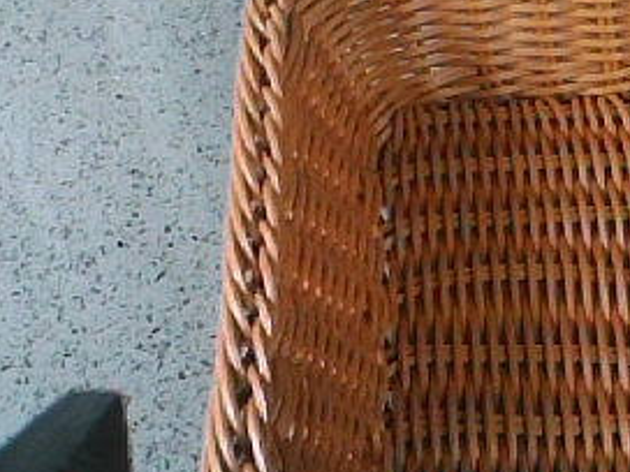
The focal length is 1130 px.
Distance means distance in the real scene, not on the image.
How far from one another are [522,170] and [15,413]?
170 mm

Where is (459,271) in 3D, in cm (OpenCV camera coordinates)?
(4.4, 1.1, 34.6)

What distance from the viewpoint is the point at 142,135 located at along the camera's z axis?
1.333ft

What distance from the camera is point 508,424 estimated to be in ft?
1.040

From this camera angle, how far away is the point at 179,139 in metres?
0.403

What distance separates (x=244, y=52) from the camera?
1.093 ft

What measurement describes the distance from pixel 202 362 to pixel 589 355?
0.115m

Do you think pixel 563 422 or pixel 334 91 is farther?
pixel 334 91

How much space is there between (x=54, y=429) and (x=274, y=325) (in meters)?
0.187

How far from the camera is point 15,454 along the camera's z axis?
98mm

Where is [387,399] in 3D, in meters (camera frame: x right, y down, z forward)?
(0.021, 0.046, 0.324)

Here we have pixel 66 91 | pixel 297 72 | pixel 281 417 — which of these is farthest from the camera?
pixel 66 91

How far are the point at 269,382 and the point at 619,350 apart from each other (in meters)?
0.109

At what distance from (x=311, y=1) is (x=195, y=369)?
0.119 metres

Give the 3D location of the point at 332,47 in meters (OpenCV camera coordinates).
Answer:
(0.005, -0.061, 0.366)

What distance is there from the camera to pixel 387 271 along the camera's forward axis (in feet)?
1.149

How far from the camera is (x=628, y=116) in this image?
0.370 metres

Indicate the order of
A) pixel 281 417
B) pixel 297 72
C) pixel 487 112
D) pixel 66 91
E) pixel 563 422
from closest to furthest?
1. pixel 281 417
2. pixel 563 422
3. pixel 297 72
4. pixel 487 112
5. pixel 66 91

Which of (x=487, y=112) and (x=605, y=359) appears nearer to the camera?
(x=605, y=359)

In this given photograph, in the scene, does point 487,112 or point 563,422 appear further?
point 487,112

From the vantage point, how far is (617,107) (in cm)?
37.2

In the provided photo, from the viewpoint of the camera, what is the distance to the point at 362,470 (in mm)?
305

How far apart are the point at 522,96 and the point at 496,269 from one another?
0.230 feet
